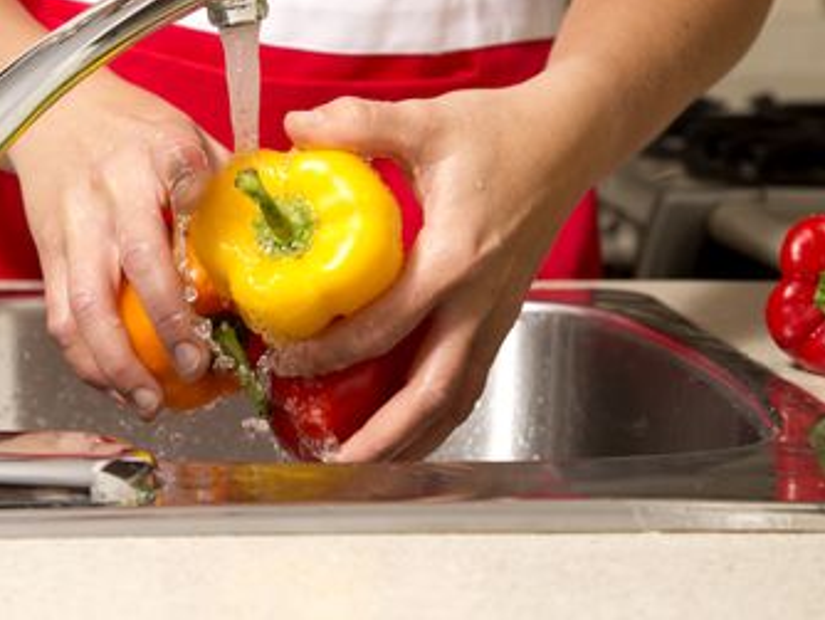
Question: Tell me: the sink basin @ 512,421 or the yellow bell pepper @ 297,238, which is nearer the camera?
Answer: the yellow bell pepper

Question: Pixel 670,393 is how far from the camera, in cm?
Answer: 134.6 centimetres

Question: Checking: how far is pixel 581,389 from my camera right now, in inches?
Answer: 55.2 inches

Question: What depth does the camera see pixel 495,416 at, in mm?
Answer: 1408 millimetres

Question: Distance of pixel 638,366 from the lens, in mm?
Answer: 1378 millimetres

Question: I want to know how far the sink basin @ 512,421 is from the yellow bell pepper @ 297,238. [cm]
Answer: 25.4 centimetres

